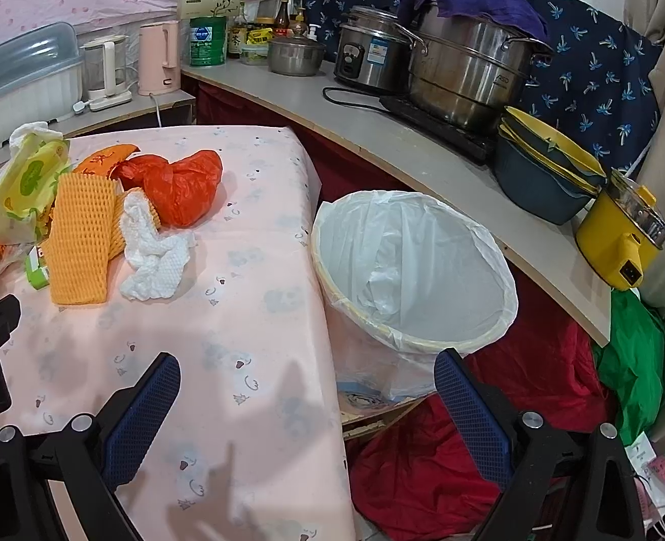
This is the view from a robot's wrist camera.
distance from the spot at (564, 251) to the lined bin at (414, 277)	0.274 metres
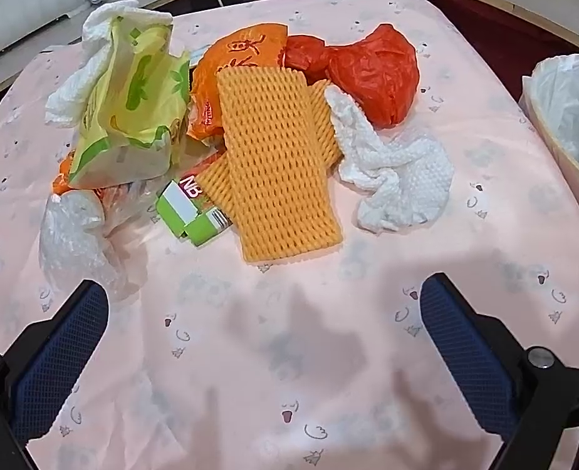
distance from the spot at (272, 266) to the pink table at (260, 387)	0.083 metres
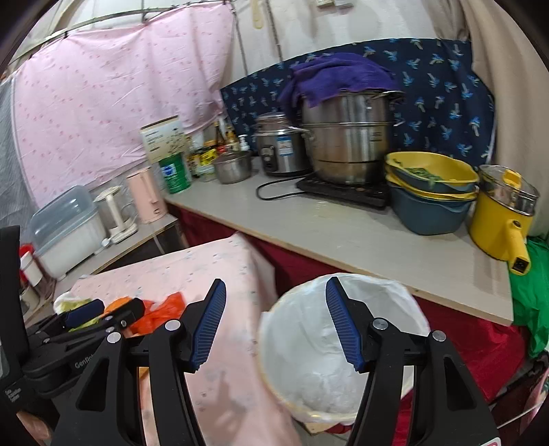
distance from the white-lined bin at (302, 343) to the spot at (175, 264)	0.364 metres
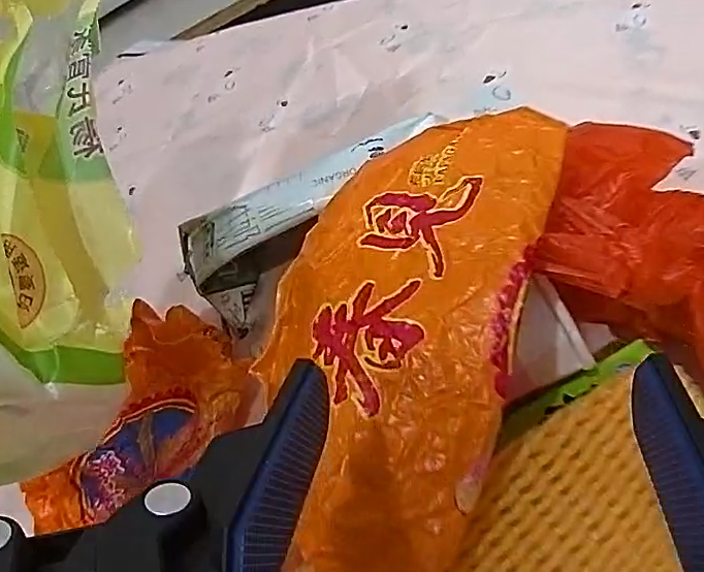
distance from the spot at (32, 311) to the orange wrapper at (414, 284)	0.093 metres
